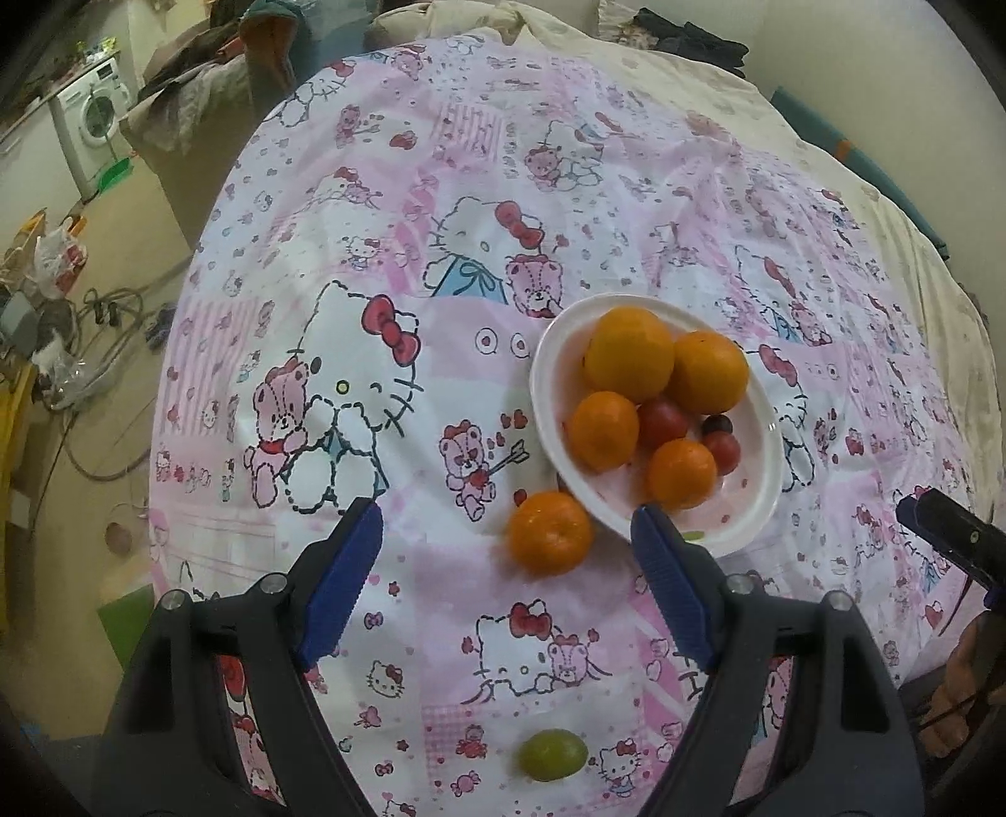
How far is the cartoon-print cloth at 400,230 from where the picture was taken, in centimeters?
26.0 cm.

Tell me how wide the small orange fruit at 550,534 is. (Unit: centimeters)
I'd estimate 4.2 cm.

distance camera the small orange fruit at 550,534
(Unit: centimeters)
Around 17.3 cm.

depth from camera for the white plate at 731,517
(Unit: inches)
Around 8.3 in.

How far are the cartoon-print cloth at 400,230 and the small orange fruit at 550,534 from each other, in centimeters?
My estimate is 23.0 cm.

